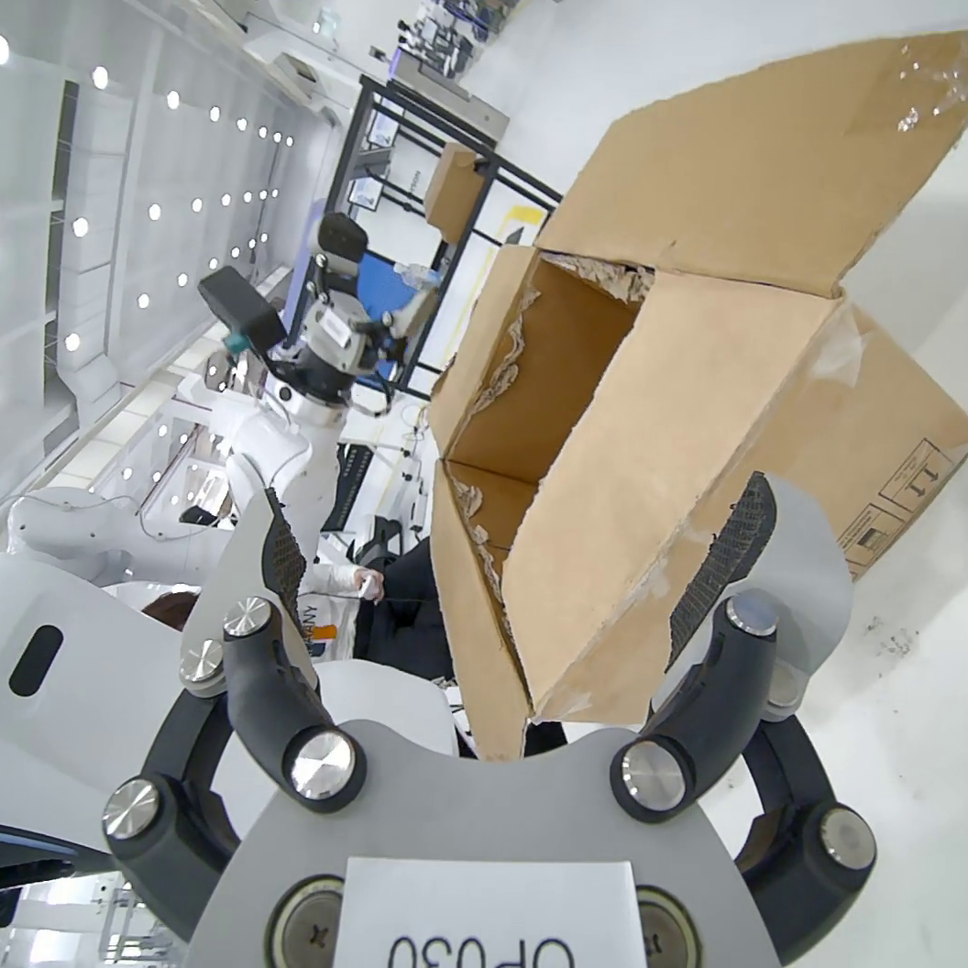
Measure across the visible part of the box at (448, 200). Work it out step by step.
Actual span ≈ 22.5 cm
Edge pixels: (437, 227), (471, 150)
Apparent span = sqrt((471 - 437)^2 + (227 - 150)^2) = 84 px
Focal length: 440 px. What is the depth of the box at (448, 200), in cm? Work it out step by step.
Depth = focal length * actual span / apparent span = 440 * 22.5 / 84 = 117.9 cm
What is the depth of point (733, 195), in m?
0.197
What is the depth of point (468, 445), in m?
0.476
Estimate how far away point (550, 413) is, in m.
0.476
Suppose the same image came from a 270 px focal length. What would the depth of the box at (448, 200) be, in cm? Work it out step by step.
Depth = focal length * actual span / apparent span = 270 * 22.5 / 84 = 72.3 cm
